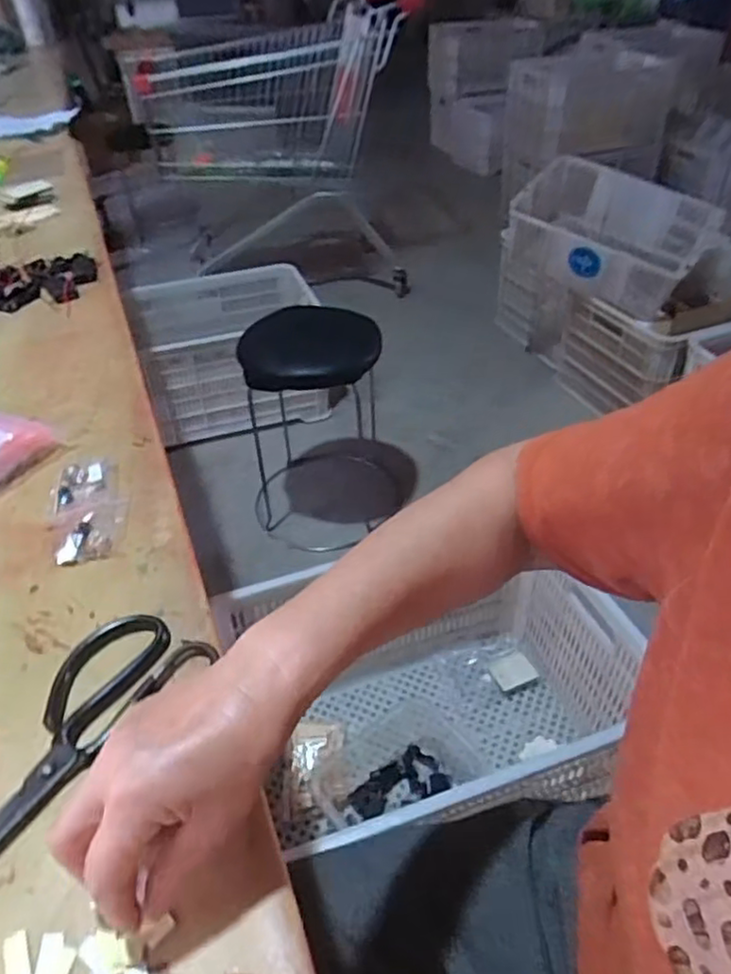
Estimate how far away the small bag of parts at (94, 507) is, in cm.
56.9
